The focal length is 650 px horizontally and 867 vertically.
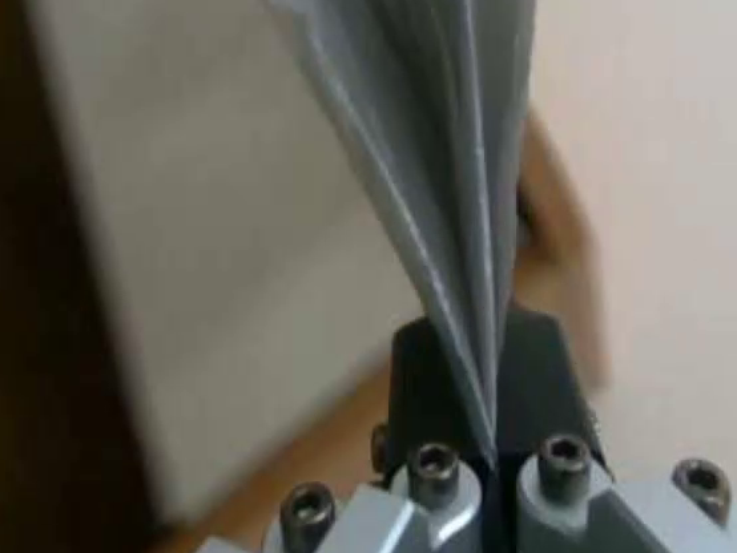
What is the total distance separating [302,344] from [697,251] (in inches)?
14.83

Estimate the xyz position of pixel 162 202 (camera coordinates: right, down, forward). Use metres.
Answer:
(-0.081, -0.022, 0.262)

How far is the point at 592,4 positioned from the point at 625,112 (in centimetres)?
8.4

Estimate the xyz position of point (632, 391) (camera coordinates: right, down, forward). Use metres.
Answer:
(0.202, 0.066, 0.483)

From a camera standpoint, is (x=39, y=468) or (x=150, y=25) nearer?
(x=150, y=25)

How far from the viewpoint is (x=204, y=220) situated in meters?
0.254

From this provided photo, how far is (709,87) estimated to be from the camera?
19.74 inches

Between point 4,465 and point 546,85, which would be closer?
point 4,465

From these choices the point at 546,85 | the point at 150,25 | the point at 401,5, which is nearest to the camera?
the point at 401,5

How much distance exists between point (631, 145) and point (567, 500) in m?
0.478

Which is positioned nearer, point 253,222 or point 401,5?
point 401,5

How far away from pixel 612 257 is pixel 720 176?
0.096 meters

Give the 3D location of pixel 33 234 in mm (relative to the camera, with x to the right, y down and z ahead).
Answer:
(-293, -28, 592)

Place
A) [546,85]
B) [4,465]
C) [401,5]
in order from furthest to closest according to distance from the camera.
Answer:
[546,85] → [4,465] → [401,5]

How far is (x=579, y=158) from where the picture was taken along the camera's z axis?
53.1 cm

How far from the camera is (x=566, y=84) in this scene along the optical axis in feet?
1.796

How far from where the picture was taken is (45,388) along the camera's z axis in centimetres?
52.9

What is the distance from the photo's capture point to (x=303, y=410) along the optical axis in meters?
0.226

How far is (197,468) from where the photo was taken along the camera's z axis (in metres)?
0.236

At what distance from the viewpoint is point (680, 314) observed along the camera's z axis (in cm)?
48.0

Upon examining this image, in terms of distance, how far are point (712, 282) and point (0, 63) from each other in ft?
1.884

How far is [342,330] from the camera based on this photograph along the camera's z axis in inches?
8.91

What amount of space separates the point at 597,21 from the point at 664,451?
0.910ft
